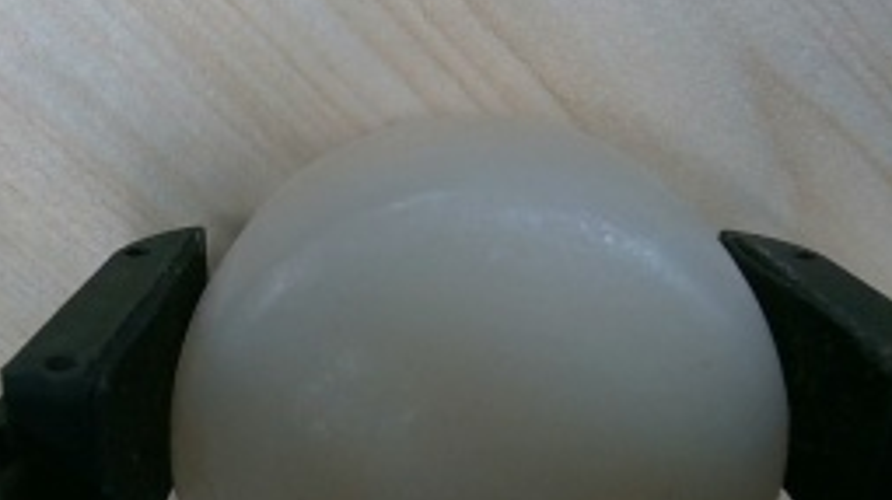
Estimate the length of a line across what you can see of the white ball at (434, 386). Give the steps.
Physical span ≈ 6.0 cm
Endpoints: (180, 386), (781, 386)
Span in the image = 781 - 180 = 601 px
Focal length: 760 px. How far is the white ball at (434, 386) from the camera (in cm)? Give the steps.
Depth = focal length * physical span / span in the image = 760 * 6.0 / 601 = 7.6 cm
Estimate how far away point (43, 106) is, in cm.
10.1
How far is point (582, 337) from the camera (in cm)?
7.1
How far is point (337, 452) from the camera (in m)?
0.074
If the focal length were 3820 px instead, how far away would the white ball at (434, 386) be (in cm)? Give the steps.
Depth = focal length * physical span / span in the image = 3820 * 6.0 / 601 = 38.1 cm
